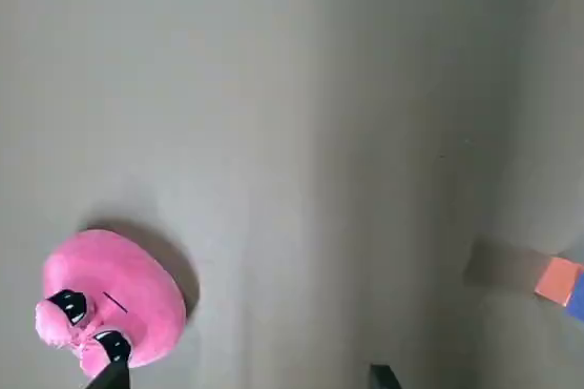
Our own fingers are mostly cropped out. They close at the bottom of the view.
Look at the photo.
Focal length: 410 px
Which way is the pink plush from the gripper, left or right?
Left
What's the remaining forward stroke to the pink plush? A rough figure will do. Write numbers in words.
Thirty-two centimetres
